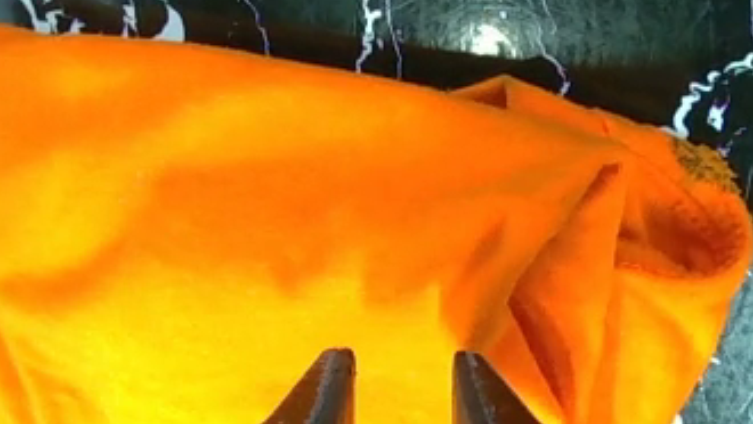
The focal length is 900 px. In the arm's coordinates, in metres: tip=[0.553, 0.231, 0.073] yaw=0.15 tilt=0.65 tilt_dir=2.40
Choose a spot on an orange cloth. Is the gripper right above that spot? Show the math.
Orange cloth: at (151, 219)
Going straight down, the gripper lands at: (444, 323)
Error right in the picture ≈ -0.073 m
Error up in the picture ≈ 0.007 m
Picture right, in the arm's axes = (cos(yaw), sin(yaw)) = (cos(0.15), sin(0.15)) = (0.989, 0.149)
Picture up, in the arm's axes = (-sin(yaw), cos(yaw)) = (-0.149, 0.989)
Move = error right * picture right + error up * picture up = -0.073 * (0.989, 0.149) + 0.007 * (-0.149, 0.989) = (-0.073, -0.004) m
Target = tip + move = (0.553, 0.231) + (-0.073, -0.004) = (0.480, 0.227) m
Length of the move = sqrt((-0.073)^2 + (-0.004)^2) = 0.073 m
Lined up (within 0.02 m)? 0.073 >= 0.02, so no
